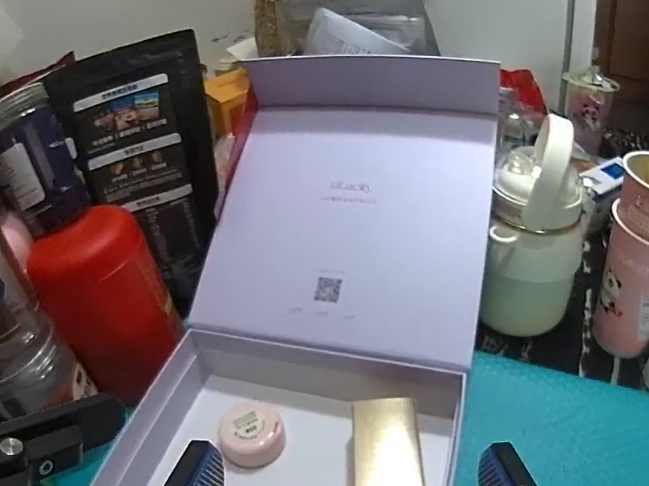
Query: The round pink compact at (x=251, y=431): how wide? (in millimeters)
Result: Around 50 millimeters across.
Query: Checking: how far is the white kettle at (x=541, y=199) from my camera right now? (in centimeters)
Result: Close to 33.3 centimeters.
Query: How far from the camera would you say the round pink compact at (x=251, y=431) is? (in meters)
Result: Maybe 0.347 meters.
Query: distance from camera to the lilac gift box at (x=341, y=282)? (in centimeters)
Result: Approximately 36.7 centimeters.
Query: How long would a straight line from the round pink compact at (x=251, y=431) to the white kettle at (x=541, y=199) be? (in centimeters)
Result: About 27.0 centimeters, straight-line.
